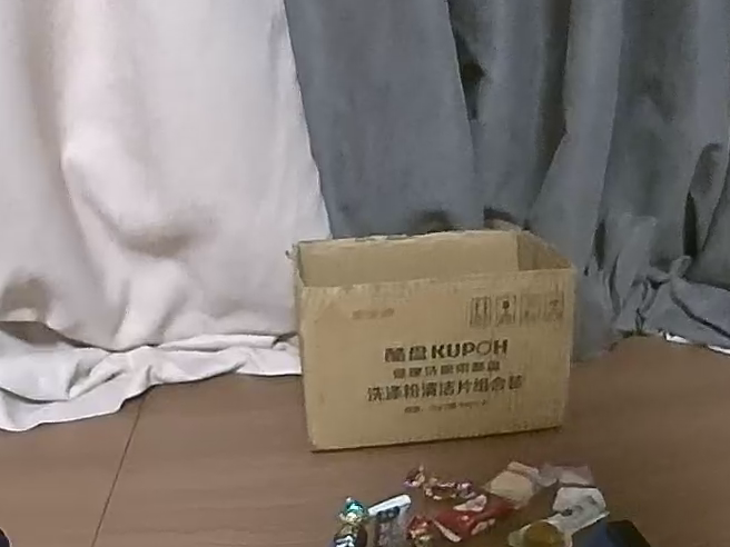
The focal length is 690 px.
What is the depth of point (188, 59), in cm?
57.0
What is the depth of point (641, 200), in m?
0.674
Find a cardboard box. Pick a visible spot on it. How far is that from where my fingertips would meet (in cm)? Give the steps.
Where the fingertips would meet: at (293, 508), depth ≈ 13.1 cm
Cardboard box: at (442, 335), depth ≈ 53.5 cm
Forward = object depth − fingertip depth = 53.5 − 13.1 = 40.4 cm
Right of the fingertips ≈ 11.7 cm
Down from the fingertips ≈ -3.1 cm
Distance = √(forward² + right² + down²) = √(40.4² + 11.7² + (-3.1)²) = 42.2 cm
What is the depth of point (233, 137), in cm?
60.6
